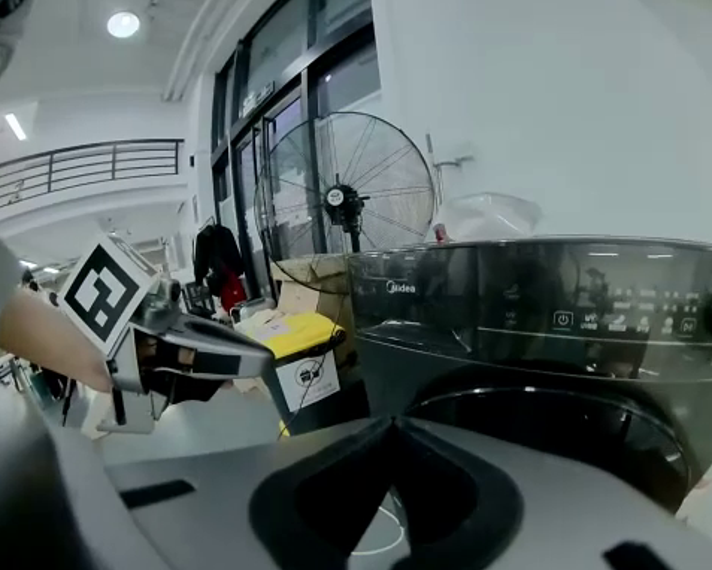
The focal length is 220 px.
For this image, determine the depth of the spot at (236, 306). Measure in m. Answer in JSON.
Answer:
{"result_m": 1.643}
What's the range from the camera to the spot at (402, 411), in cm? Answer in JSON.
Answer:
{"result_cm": 34.3}
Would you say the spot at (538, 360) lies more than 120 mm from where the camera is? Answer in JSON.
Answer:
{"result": true}
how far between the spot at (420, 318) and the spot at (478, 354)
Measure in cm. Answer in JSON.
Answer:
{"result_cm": 8.5}
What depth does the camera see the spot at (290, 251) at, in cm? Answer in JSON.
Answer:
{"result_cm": 238.6}
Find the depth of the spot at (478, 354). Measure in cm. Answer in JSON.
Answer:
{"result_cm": 22.8}
